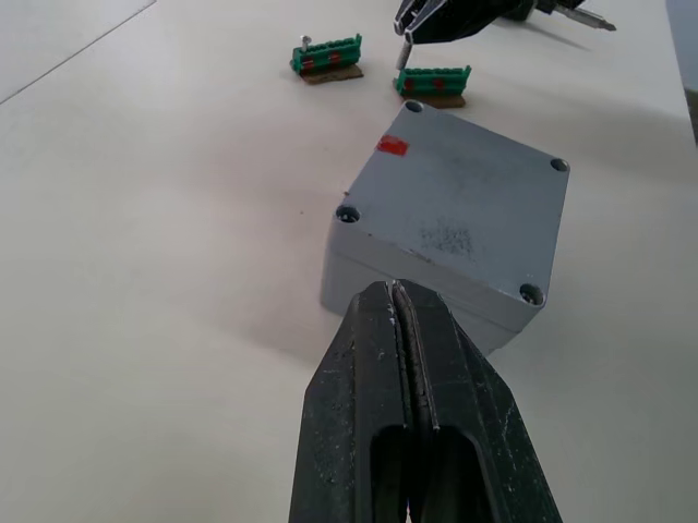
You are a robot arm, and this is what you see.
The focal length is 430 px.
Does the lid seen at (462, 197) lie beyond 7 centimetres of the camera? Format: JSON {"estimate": true}
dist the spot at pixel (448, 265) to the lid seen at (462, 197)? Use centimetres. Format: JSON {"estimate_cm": 3.0}
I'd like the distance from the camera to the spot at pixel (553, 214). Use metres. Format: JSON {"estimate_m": 0.145}
